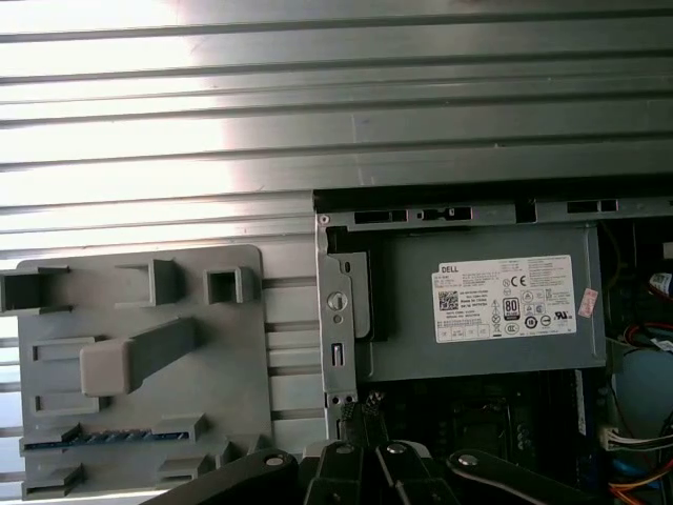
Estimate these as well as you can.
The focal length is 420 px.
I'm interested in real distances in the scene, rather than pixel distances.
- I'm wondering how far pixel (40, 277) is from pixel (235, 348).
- Approximately 0.184 m.
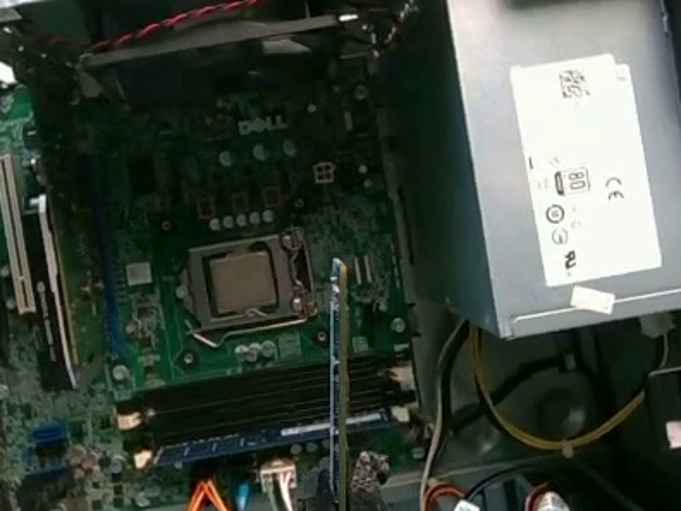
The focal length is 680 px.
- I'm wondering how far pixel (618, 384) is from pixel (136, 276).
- Approximately 0.273 m.
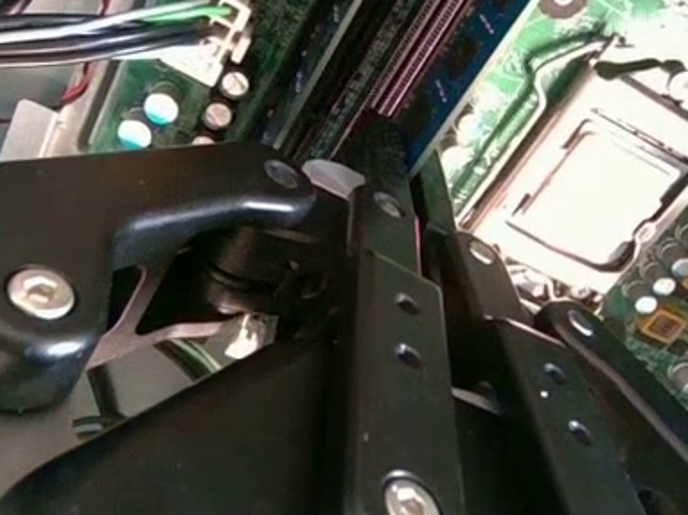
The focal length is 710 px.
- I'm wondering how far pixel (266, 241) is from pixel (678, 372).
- Approximately 0.165 m.
